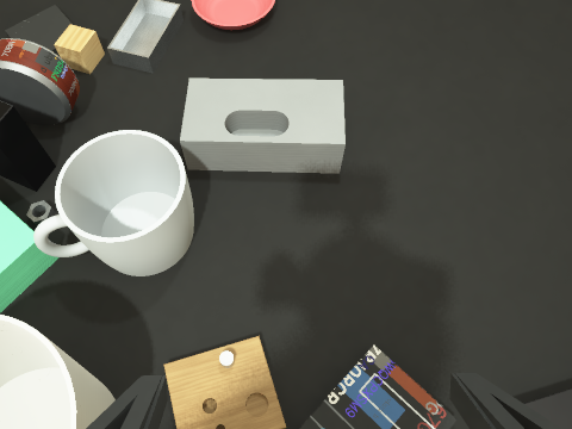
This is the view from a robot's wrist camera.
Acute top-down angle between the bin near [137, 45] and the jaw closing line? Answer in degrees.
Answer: 70
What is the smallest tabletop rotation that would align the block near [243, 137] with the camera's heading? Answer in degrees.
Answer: 89
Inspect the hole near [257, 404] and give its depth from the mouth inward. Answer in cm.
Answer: 0.4
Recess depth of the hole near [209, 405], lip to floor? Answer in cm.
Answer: 0.9
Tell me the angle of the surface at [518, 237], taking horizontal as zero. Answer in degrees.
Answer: 0
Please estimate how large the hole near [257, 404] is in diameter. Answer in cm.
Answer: 1.6
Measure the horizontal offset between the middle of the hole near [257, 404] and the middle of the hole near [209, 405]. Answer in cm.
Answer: 3.3
